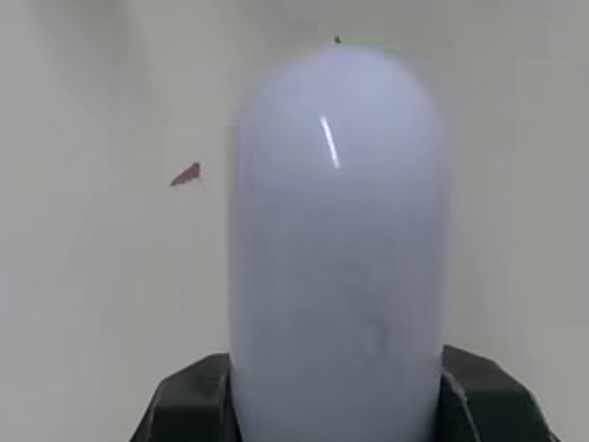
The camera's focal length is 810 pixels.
* **the white earbud case at [335, 273] → point [54, 17] length:** 0.115 metres.
* **the white earbud case at [335, 273] observed depth:** 0.071 metres.
* **camera range to point [333, 414]:** 0.073 metres.
* **point [54, 17] vs point [267, 153] farther:** Point [54, 17].
* **point [242, 244] vs point [191, 79] closest:** Point [242, 244].
* **measured distance point [333, 414] to point [267, 153]:** 0.024 metres.
* **d(point [236, 13], point [282, 265]):** 0.108 metres.
* **farther from lens, point [236, 13] or point [282, 265]:** Point [236, 13].
